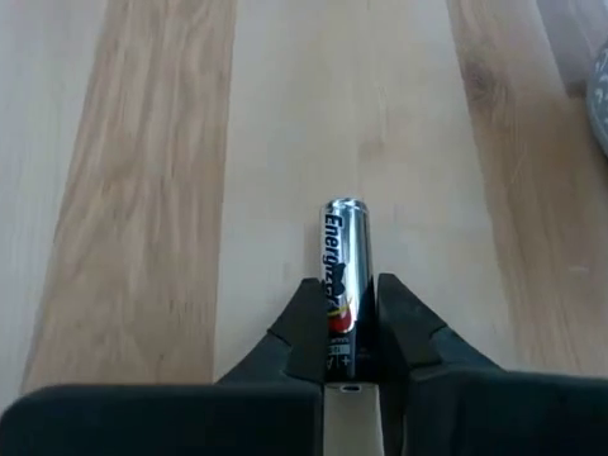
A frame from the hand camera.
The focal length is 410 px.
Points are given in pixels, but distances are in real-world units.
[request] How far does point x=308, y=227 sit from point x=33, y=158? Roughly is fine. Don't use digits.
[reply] Three inches
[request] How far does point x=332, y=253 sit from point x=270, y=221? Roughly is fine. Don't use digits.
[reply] One inch
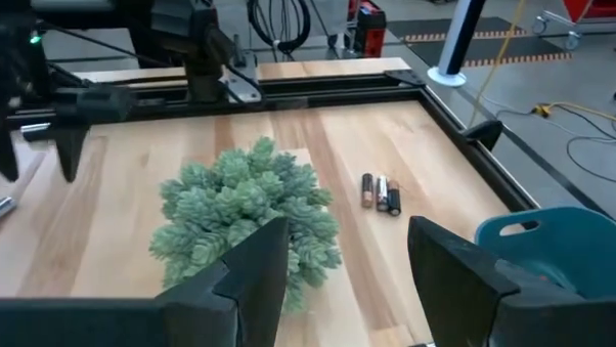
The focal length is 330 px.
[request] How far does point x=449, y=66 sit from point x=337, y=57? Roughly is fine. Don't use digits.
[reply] Thirty-four inches
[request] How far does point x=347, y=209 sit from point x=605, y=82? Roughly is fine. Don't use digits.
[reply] One hundred thirty inches
